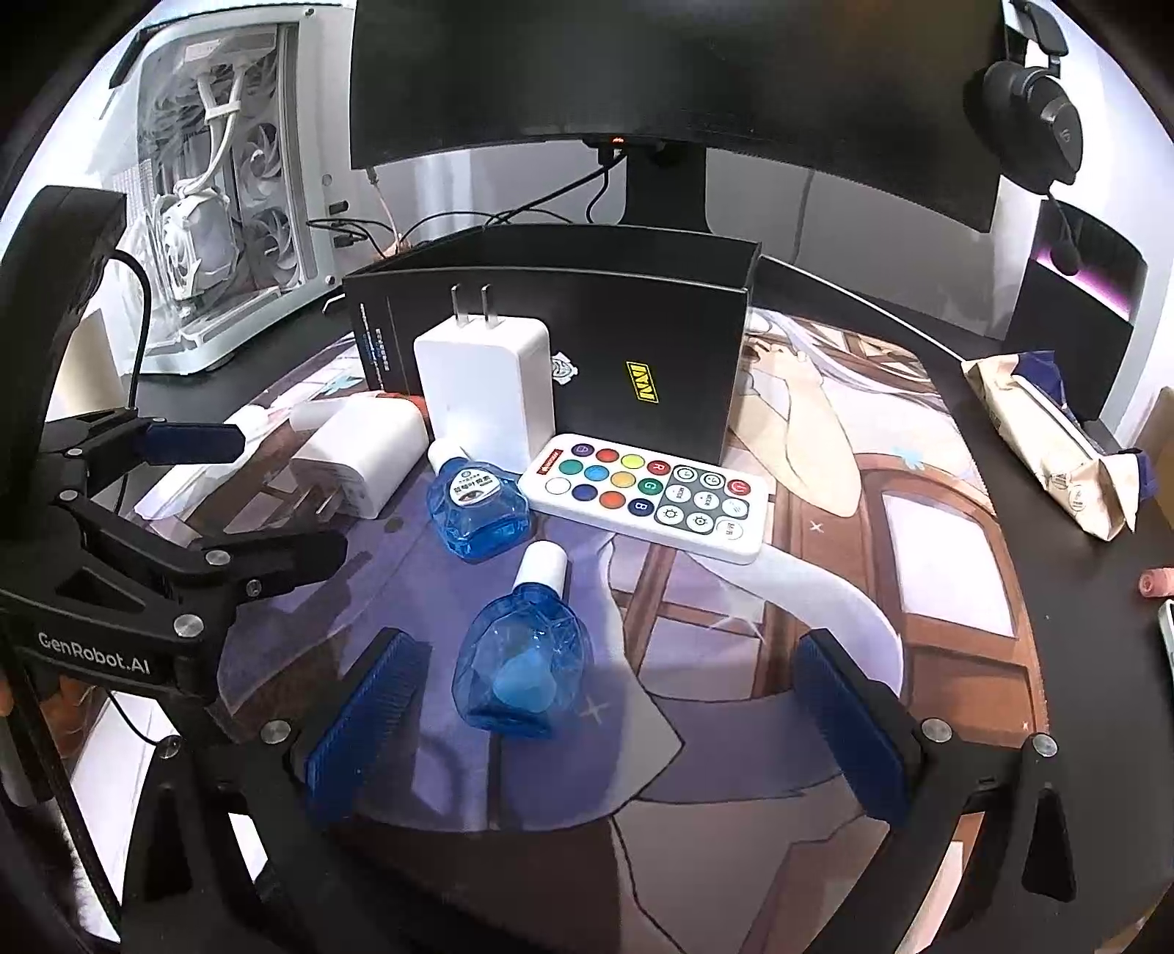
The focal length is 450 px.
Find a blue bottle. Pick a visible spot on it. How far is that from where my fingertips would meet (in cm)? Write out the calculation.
Where the fingertips would meet: at (610, 634), depth ≈ 12.9 cm
Blue bottle: at (519, 664), depth ≈ 9.6 cm
Forward = object depth − fingertip depth = 9.6 − 12.9 = -3.3 cm
Right of the fingertips ≈ -2.1 cm
Down from the fingertips ≈ -0.2 cm
Total distance = √(forward² + right² + down²) = √((-3.3)² + (-2.1)² + (-0.2)²) = 3.9 cm
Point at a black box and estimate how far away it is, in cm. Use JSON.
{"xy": [642, 312], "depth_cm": 13.5}
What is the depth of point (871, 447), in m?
0.189
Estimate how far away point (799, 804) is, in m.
0.084
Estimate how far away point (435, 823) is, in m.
0.080
